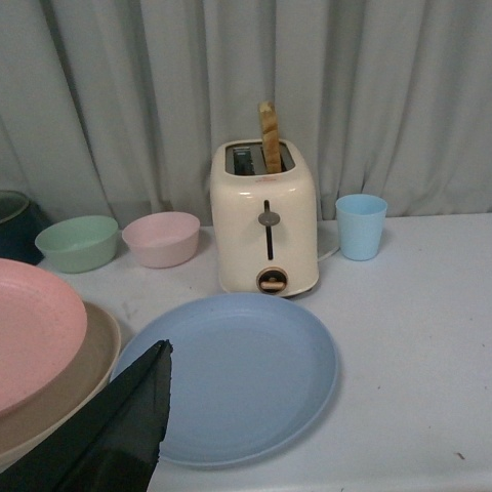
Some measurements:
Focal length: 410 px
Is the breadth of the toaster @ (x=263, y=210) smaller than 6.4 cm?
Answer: no
